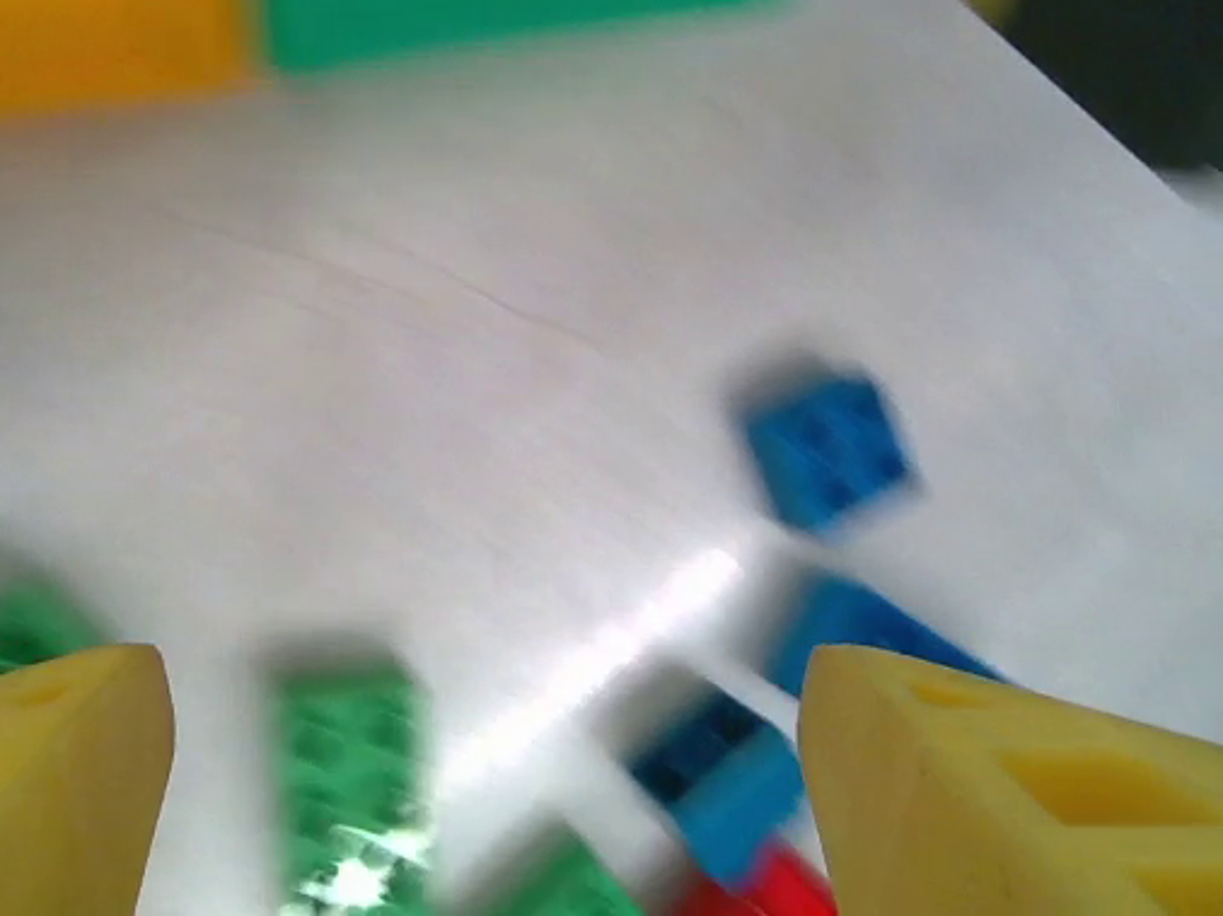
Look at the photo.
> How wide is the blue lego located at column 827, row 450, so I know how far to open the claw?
34 mm
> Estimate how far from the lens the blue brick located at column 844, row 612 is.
Approximately 231 mm.
